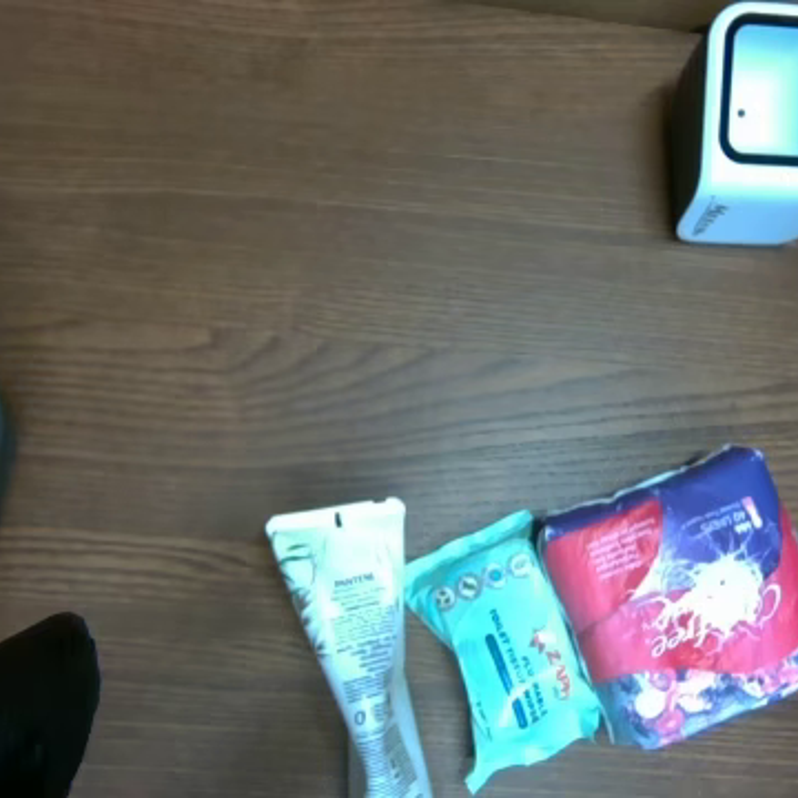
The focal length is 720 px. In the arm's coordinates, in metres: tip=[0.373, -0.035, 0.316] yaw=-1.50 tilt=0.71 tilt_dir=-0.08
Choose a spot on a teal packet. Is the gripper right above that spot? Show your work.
Teal packet: at (482, 597)
Where the gripper would land: (389, 598)
Offset right in the picture ≈ 0.049 m
Offset up in the picture ≈ 0.002 m
Picture right, in the arm's axes = (cos(yaw), sin(yaw)) = (cos(-1.50), sin(-1.50)) = (0.071, -0.997)
Picture up, in the arm's axes = (-sin(yaw), cos(yaw)) = (0.997, 0.071)
Move = offset right · picture right + offset up · picture up = 0.049 · (0.071, -0.997) + 0.002 · (0.997, 0.071) = (0.005, -0.049) m
New position = tip + move = (0.373, -0.035) + (0.005, -0.049) = (0.378, -0.084) m
Length of the move = √(0.005² + (-0.049)²) = 0.049 m
Lined up (within 0.02 m)? 0.049 ≥ 0.02, so no
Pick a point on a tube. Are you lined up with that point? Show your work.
Tube: at (338, 544)
Where the gripper would land: (389, 598)
Offset right in the picture ≈ -0.027 m
Offset up in the picture ≈ 0.027 m
Picture right, in the arm's axes = (cos(yaw), sin(yaw)) = (cos(-1.50), sin(-1.50)) = (0.071, -0.997)
Picture up, in the arm's axes = (-sin(yaw), cos(yaw)) = (0.997, 0.071)
Move = offset right · picture right + offset up · picture up = -0.027 · (0.071, -0.997) + 0.027 · (0.997, 0.071) = (0.025, 0.029) m
New position = tip + move = (0.373, -0.035) + (0.025, 0.029) = (0.398, -0.006) m
Length of the move = √(0.025² + 0.029²) = 0.038 m
Lined up (within 0.02 m)? 0.038 ≥ 0.02, so no
